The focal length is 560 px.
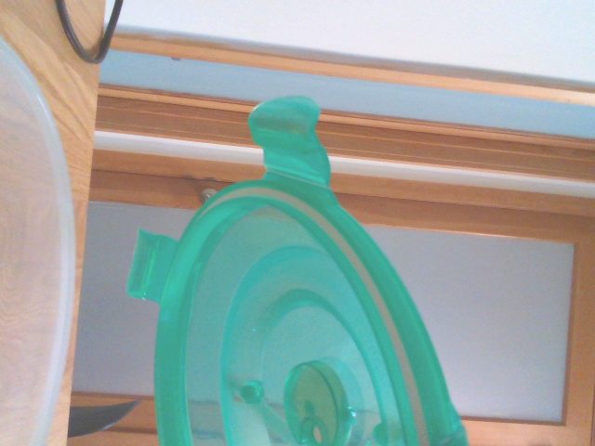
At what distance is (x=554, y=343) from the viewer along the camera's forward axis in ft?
8.35

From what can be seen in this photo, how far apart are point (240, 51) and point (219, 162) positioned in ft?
4.67

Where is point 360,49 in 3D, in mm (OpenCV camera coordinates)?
(102, -280, 940)

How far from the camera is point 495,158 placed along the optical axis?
2047 mm

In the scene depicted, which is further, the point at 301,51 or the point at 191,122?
the point at 191,122

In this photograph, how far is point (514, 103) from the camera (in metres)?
1.70

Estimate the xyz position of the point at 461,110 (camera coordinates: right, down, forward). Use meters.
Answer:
(0.514, -0.342, 1.793)

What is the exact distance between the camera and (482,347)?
2491 millimetres

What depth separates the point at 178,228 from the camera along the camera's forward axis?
2.38 meters

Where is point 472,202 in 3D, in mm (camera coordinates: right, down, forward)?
(727, -67, 2371)

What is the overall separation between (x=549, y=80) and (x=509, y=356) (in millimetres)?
1819

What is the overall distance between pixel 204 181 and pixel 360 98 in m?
0.87

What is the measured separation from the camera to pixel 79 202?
516mm

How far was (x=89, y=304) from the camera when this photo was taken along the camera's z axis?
2.40 meters

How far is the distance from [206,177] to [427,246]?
0.98 meters

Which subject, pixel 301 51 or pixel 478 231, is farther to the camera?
pixel 478 231

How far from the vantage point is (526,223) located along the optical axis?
2454 mm

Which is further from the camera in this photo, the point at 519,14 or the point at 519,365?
the point at 519,365

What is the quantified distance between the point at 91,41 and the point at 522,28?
0.65 meters

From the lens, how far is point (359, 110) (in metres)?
1.87

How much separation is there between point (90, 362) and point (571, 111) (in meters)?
2.07
